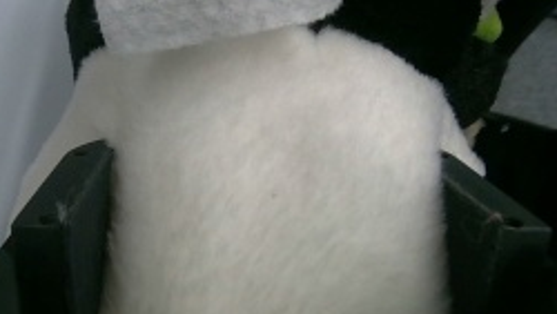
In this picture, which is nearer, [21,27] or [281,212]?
[281,212]

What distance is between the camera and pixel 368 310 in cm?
8.5

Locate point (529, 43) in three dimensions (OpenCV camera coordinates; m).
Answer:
(0.676, -0.312, 1.411)

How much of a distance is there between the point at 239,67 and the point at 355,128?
30 mm

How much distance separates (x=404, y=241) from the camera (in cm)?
8.6

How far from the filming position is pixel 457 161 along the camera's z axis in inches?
3.85

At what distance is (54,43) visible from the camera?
223mm

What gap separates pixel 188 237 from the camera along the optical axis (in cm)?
8.2

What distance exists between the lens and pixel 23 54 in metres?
0.216

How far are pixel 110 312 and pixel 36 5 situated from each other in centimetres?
20.0

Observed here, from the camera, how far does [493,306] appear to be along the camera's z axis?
0.251 ft

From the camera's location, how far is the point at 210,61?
10.2cm

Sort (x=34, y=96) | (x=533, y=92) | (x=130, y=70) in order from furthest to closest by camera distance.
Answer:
1. (x=533, y=92)
2. (x=34, y=96)
3. (x=130, y=70)

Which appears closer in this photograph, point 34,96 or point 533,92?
point 34,96

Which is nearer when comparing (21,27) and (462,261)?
(462,261)

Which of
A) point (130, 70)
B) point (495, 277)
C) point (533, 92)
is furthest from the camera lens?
point (533, 92)

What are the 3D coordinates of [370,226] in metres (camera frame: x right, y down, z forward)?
(0.015, 0.012, 0.085)

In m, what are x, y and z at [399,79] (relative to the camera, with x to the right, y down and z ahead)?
(0.025, -0.017, 0.106)

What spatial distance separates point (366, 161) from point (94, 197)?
0.047 metres

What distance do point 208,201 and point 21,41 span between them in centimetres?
18.8

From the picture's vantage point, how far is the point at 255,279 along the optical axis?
82 millimetres

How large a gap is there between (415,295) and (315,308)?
0.056 ft

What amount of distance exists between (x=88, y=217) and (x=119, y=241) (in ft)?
0.037
